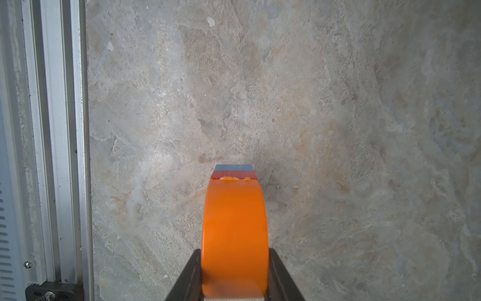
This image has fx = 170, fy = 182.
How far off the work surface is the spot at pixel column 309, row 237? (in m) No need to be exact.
0.00

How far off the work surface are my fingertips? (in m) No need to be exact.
0.12

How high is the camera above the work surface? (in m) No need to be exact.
0.21

